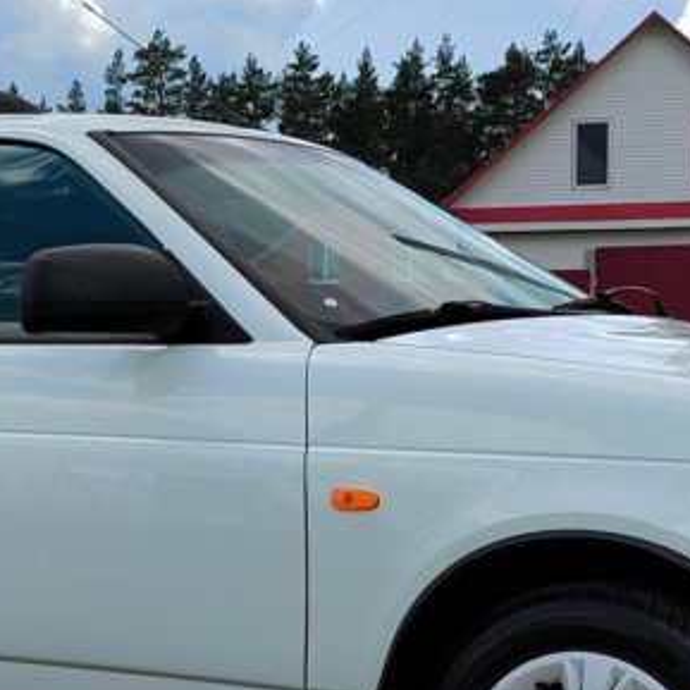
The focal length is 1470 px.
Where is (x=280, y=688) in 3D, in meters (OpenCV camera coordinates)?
(-0.13, 0.69, 2.90)

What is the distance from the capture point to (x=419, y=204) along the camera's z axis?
4.17 m

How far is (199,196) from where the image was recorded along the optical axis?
331 centimetres

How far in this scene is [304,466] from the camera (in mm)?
2865

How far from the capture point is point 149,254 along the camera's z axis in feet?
9.72

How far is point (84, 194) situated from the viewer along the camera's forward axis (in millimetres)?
3352

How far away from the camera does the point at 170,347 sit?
306 cm

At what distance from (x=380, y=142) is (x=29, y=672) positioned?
61319 millimetres

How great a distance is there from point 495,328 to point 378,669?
814 mm

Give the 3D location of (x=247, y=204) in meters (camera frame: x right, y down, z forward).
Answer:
(-0.22, -0.31, 3.38)

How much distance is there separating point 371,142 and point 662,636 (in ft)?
202

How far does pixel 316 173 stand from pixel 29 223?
815 mm

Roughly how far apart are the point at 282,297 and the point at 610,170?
30.0 meters

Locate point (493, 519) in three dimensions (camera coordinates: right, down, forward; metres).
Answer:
(0.27, 0.32, 2.71)

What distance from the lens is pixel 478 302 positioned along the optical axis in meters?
3.45

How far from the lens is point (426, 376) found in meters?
2.85

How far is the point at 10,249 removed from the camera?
3.41 meters
